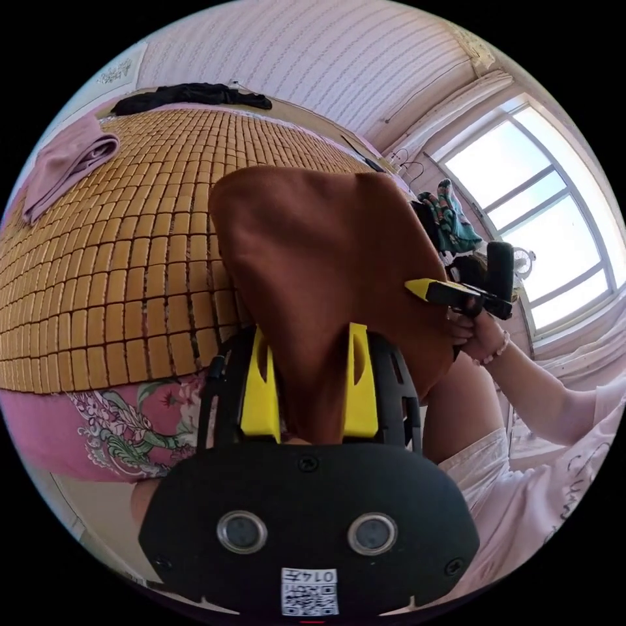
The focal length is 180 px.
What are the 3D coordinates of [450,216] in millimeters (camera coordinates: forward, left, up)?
(592, -576, 438)

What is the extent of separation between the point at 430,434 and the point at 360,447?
17.26 inches

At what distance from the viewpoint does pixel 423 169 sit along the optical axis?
123.3 centimetres

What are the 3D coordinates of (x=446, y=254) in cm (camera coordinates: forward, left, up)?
(77.0, -66.6, 32.8)

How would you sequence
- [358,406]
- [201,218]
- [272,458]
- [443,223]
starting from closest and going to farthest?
[272,458]
[358,406]
[201,218]
[443,223]

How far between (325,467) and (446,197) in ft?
3.27

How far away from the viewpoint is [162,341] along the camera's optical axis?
135mm

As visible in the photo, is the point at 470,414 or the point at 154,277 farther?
the point at 470,414

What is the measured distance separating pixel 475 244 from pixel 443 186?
30.9cm

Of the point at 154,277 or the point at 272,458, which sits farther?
the point at 154,277

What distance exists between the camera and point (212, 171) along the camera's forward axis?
0.730 ft

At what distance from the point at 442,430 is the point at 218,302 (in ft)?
1.57

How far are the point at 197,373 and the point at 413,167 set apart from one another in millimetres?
2147

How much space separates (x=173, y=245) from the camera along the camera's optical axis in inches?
6.36

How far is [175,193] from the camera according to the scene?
176 mm

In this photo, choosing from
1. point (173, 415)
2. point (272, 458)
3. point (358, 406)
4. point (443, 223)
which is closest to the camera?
point (272, 458)

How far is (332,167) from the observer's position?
0.47m

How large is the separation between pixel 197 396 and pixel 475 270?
0.96 metres

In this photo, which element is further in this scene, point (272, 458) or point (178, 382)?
point (178, 382)

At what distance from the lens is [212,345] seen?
15.7cm

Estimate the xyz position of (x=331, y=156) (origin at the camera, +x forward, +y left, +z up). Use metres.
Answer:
(0.524, -0.057, 0.601)

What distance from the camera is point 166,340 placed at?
13.7 cm

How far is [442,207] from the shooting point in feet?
2.00
